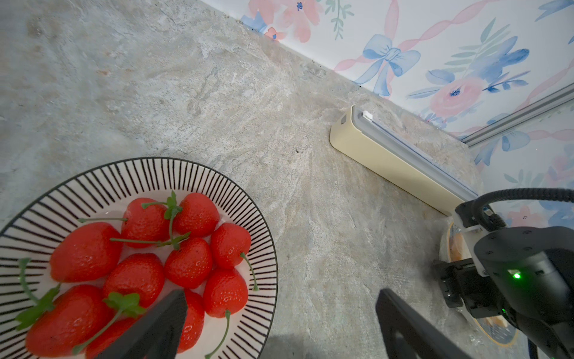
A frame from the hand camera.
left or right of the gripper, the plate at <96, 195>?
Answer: left
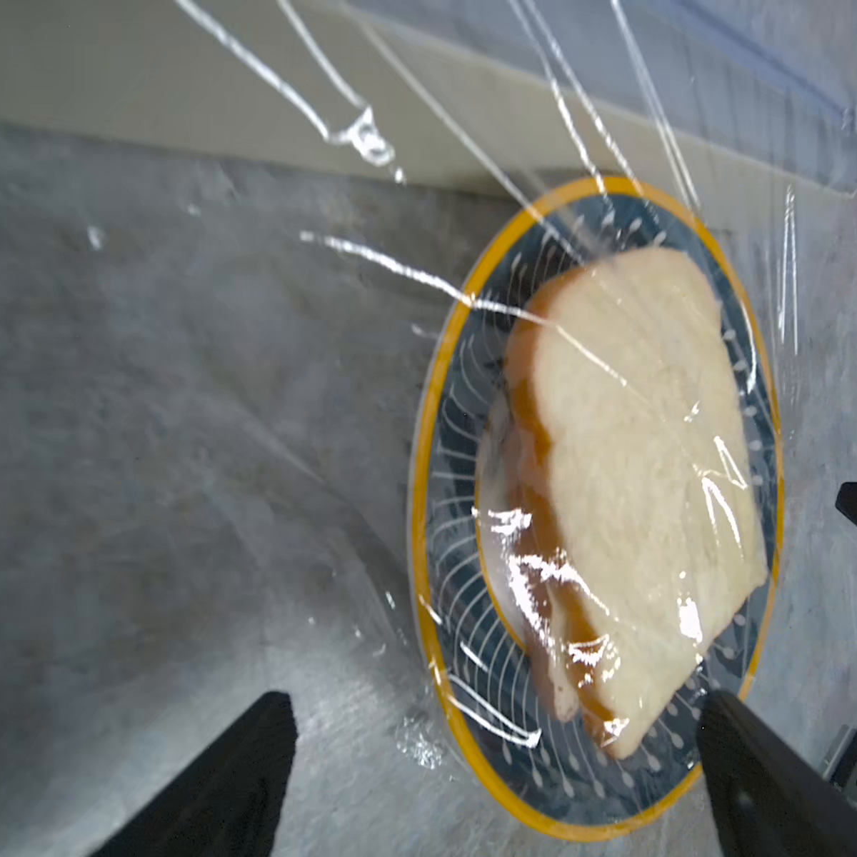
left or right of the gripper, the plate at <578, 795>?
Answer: right
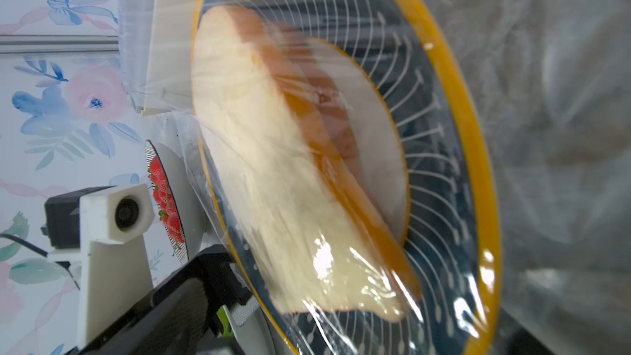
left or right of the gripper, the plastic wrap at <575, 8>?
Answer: right
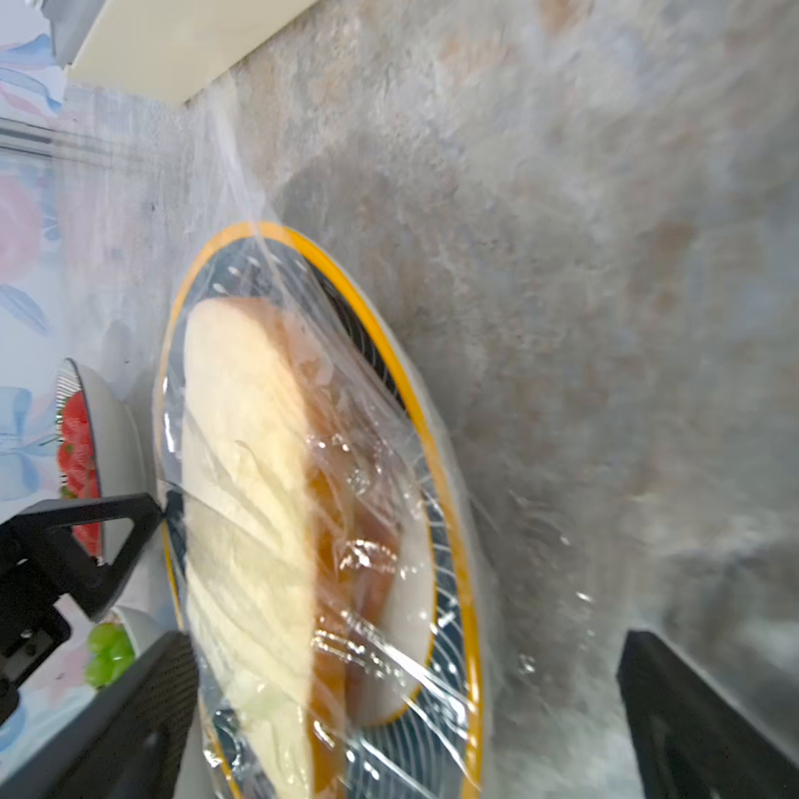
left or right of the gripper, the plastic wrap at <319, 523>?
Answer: left
